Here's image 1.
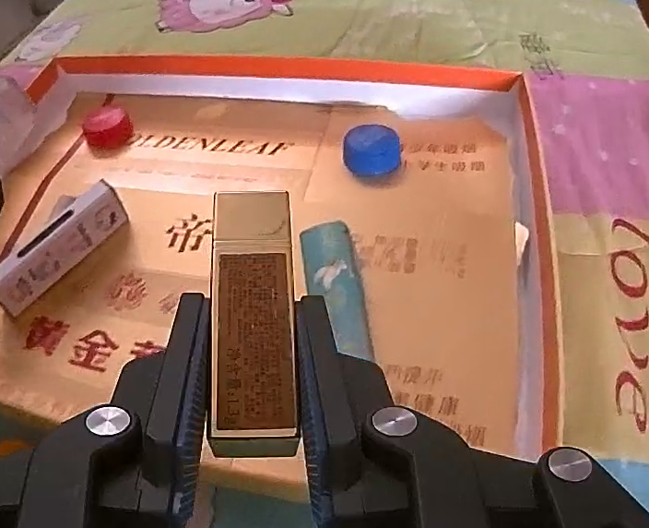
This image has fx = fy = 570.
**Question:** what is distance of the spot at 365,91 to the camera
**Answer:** approximately 31.4 cm

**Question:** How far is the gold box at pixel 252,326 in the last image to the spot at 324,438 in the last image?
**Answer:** approximately 3.9 cm

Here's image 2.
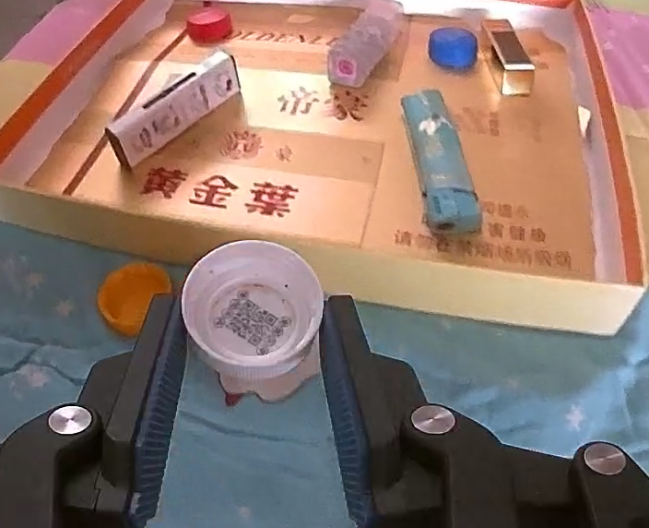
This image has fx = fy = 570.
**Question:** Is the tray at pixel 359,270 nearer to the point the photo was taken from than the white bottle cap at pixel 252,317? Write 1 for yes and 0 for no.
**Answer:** 0

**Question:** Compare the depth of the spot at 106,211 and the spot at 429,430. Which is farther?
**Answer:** the spot at 106,211

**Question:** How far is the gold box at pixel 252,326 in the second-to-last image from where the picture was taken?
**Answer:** approximately 11.3 cm

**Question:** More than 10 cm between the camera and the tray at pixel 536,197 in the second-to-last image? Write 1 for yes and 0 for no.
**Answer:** 1

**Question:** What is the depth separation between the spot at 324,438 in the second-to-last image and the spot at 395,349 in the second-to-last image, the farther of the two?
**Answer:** approximately 15.0 cm

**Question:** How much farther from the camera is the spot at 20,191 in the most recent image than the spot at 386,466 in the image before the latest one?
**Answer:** 14.7 cm

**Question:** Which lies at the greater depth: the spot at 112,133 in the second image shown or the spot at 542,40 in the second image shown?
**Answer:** the spot at 542,40 in the second image shown

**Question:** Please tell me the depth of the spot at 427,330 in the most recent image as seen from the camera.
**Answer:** approximately 21.4 cm

